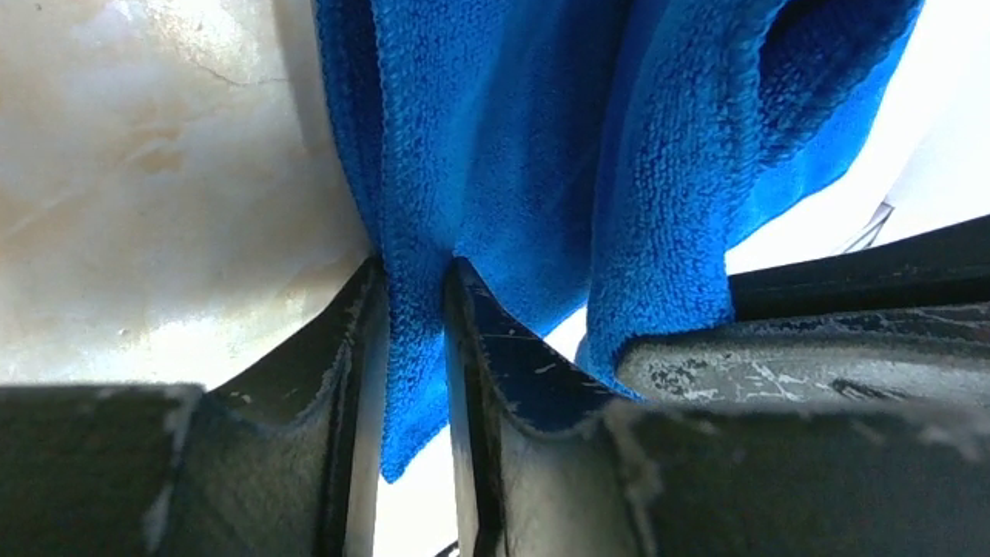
Question: What left-right shift would put the TCP in line with the blue towel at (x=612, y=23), in cm? Answer in JSON. Use signs: + is left.
Answer: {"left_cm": -4.4}

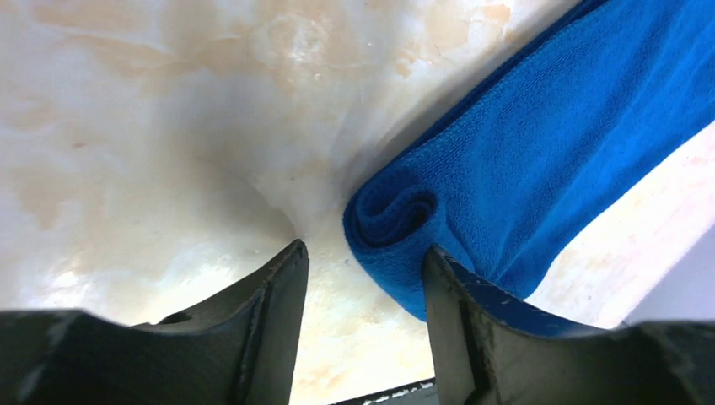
Question: What left-right shift would put the TCP in line with the blue towel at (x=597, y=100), in cm? Answer in JSON. Positive means left.
Answer: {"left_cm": -11.6}

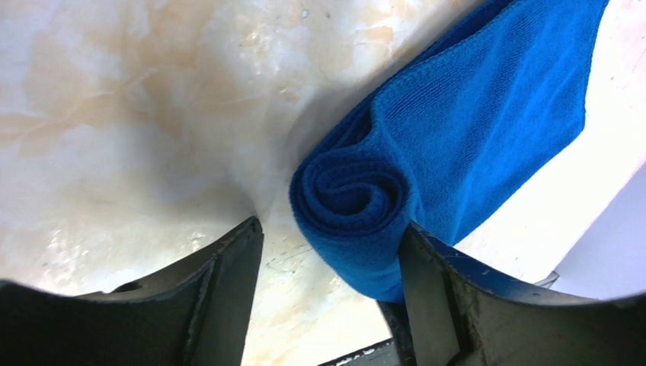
Question: What left-right shift would put the TCP in line with the blue towel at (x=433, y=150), in cm? Answer in JSON. Positive means left.
Answer: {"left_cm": -5.3}

